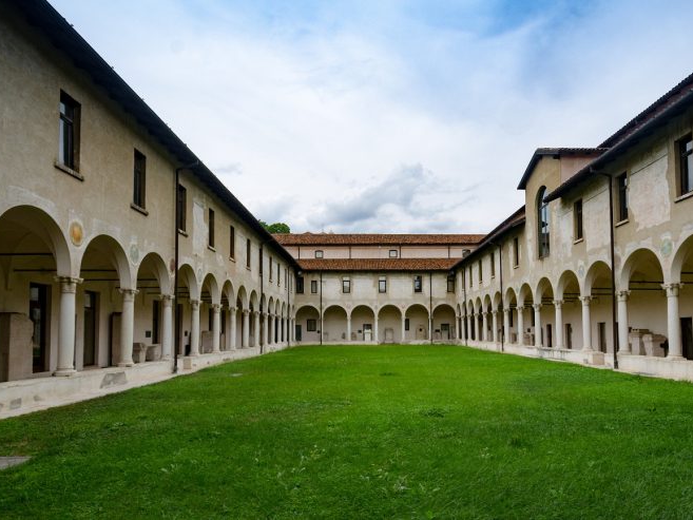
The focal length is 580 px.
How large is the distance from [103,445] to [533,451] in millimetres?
5328

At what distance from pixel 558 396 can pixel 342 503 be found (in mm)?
7941

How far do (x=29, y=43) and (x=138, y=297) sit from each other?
1375 cm

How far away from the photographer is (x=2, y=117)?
1058cm

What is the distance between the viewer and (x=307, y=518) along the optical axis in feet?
15.6

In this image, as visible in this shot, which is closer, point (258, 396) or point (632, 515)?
point (632, 515)

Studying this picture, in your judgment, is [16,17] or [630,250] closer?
[16,17]

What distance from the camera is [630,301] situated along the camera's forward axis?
967 inches

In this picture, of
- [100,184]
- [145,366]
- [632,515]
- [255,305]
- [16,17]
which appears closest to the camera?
[632,515]

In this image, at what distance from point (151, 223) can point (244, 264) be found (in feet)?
40.3

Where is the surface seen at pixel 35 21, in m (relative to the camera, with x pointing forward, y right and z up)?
(11.27, -5.80, 4.46)

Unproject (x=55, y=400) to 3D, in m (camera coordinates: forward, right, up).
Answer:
(12.20, -5.88, -2.85)

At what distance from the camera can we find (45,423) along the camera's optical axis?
9.38 m

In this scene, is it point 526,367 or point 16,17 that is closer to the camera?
point 16,17

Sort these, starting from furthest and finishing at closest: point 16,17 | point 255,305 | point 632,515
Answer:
point 255,305 > point 16,17 > point 632,515

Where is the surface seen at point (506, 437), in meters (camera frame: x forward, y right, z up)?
(7.59, 2.11, -2.33)

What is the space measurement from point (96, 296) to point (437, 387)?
13.3 m

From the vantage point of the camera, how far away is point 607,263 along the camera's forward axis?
64.5 feet

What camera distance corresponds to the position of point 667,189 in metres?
15.9

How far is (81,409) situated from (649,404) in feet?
33.7

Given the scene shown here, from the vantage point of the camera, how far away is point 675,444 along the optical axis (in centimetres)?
686

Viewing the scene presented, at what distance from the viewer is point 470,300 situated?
147 ft

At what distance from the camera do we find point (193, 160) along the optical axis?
19709 mm
